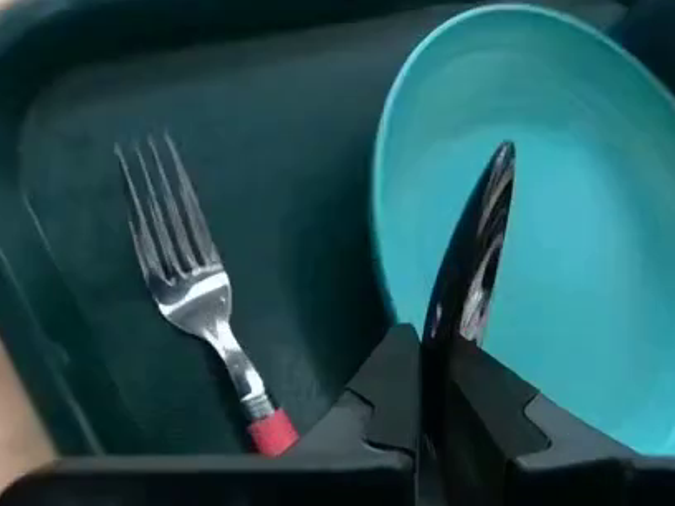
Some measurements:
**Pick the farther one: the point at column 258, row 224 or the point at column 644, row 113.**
That would be the point at column 644, row 113.

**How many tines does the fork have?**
Four tines

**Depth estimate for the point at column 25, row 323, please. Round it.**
Maybe 0.17 m.

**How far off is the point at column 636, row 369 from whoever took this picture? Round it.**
Close to 0.28 m.

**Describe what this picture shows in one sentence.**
A black gripper holds a shiny metal utensil over a dark green tray with a fork and a teal dish on it.

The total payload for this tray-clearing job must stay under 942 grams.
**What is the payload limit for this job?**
942 grams

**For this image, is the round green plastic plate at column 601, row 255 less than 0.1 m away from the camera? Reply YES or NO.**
NO.

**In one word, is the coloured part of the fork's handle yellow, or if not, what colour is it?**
Red

